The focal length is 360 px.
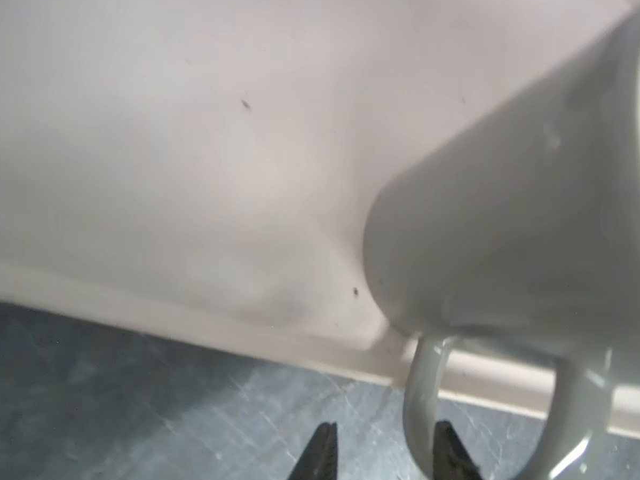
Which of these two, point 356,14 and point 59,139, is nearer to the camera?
point 59,139

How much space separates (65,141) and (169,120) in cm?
3.1

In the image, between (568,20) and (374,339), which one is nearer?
(374,339)

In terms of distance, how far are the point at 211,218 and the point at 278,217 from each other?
24 mm

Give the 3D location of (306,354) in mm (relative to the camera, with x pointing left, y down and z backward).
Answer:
(4, 40, -139)

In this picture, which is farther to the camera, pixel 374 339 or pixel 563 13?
pixel 563 13

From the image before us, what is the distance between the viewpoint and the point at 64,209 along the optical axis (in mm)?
132

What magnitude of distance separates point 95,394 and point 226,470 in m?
0.049

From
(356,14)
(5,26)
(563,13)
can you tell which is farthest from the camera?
(563,13)

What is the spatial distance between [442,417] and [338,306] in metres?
0.069

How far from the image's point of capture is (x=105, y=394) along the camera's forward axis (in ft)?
0.436

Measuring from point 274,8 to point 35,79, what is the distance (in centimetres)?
8.5

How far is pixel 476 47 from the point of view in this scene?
179 millimetres

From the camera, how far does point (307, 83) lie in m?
0.154

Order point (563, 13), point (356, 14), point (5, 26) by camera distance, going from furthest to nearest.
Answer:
point (563, 13), point (356, 14), point (5, 26)

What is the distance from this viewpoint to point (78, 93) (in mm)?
136

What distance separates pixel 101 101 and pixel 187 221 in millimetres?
46

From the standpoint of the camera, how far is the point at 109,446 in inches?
5.17

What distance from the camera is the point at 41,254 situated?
130 mm

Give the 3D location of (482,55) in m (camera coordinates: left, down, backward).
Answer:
(-0.089, -0.093, -0.179)

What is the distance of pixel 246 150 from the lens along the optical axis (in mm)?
146

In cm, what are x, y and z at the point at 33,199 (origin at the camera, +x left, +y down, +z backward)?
(8.7, -1.2, -13.1)

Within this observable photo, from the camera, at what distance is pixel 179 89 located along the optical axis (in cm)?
14.2
